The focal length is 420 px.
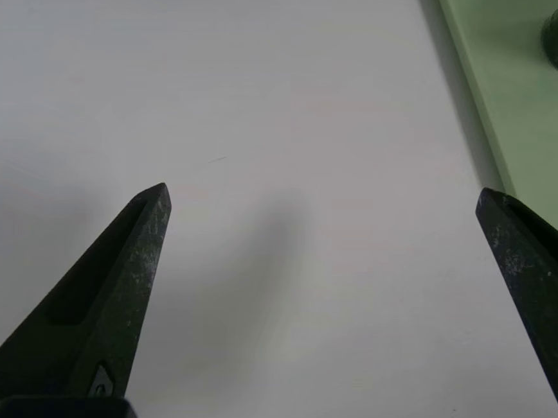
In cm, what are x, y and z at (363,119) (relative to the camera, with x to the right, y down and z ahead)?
(4.7, -5.0, 23.1)

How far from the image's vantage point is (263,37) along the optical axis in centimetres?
24.0

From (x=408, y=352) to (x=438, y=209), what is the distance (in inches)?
3.01

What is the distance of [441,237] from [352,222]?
48 mm

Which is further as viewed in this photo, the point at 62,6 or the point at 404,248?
the point at 62,6

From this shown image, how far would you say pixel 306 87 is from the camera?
0.768 ft

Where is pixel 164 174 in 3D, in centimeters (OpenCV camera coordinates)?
(-6.0, -1.8, 21.8)

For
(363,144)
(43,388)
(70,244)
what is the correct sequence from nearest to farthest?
1. (43,388)
2. (70,244)
3. (363,144)

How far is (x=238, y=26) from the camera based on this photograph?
241 mm

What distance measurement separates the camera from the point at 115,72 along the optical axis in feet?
0.754

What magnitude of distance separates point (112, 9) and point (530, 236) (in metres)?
0.243

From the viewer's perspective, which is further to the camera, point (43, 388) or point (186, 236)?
point (186, 236)

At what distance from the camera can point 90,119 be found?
22.3cm

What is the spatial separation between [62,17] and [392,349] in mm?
255

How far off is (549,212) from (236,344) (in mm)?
182

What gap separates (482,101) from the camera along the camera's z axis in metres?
0.226

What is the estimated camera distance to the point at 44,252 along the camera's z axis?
0.205 m

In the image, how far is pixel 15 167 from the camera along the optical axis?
21.4 cm

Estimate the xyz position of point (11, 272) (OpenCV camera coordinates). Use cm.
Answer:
(-12.9, 3.1, 20.2)

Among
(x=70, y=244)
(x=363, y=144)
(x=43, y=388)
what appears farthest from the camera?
(x=363, y=144)

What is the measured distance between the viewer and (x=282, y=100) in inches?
9.11

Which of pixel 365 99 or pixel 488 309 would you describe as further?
pixel 365 99

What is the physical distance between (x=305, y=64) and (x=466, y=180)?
0.111 m
